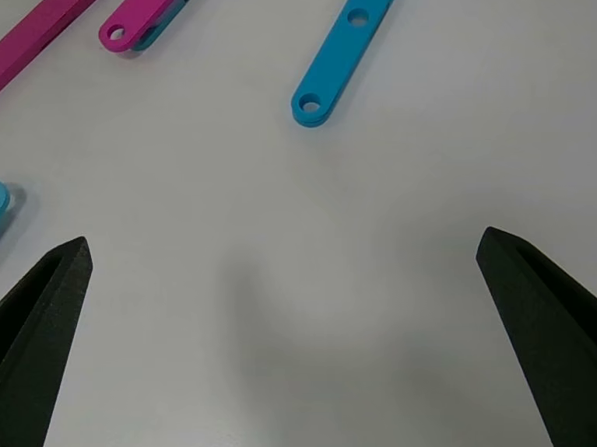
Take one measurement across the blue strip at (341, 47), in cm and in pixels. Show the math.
Physical size ≈ 1.9 cm
Edge pixels: (325, 39), (360, 58)
Size in pixels = √((360 - 325)² + (58 - 39)²) = 40 px
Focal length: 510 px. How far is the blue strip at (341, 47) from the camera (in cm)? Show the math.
Depth = focal length · physical size / size in pixels = 510 · 1.9 / 40 = 24.2 cm
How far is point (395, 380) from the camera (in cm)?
19.6
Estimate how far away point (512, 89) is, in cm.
22.1
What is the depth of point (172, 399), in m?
0.207
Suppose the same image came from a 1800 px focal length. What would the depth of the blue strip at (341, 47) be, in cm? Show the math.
Depth = focal length · physical size / size in pixels = 1800 · 1.9 / 40 = 85.5 cm
